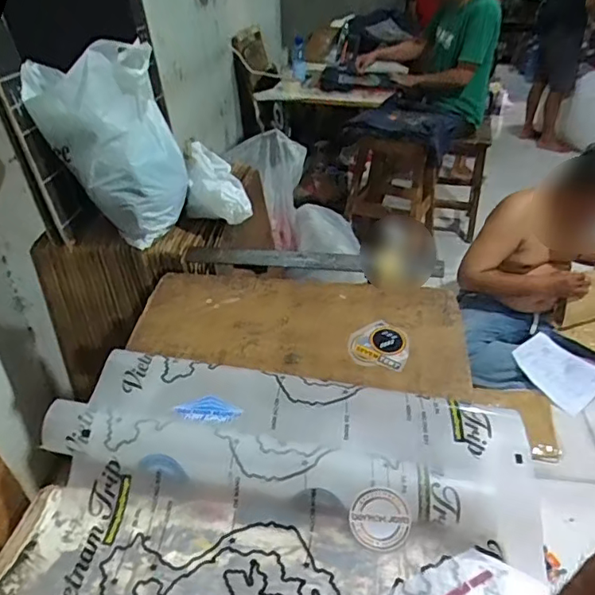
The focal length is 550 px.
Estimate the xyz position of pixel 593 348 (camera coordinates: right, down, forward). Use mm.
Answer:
(1074, 183, 1980)

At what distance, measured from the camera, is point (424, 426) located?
73.8 centimetres

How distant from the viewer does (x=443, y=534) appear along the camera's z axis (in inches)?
26.47

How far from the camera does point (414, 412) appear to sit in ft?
2.472

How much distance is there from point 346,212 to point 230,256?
62.14 inches

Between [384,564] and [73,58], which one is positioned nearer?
[384,564]

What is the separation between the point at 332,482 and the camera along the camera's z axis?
0.694 meters

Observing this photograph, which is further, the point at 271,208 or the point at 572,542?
the point at 271,208

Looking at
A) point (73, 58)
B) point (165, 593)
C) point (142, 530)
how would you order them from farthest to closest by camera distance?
point (73, 58)
point (142, 530)
point (165, 593)

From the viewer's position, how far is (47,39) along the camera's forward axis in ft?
3.596

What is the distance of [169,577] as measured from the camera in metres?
0.630

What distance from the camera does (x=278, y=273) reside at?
1.059 metres

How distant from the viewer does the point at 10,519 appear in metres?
0.790

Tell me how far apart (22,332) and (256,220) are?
736 millimetres

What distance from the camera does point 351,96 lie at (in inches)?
95.02

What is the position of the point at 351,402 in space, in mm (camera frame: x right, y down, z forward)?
(76, 147, 764)

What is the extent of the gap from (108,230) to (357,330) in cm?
68.6

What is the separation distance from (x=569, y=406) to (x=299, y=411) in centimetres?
149.6

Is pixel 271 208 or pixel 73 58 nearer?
pixel 73 58

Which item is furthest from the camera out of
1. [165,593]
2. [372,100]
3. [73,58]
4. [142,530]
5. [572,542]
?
[372,100]

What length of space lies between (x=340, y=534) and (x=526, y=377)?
4.922 feet

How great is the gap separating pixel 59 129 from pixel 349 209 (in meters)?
1.610

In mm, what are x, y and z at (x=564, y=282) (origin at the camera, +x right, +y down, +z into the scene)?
(953, -53, 1950)
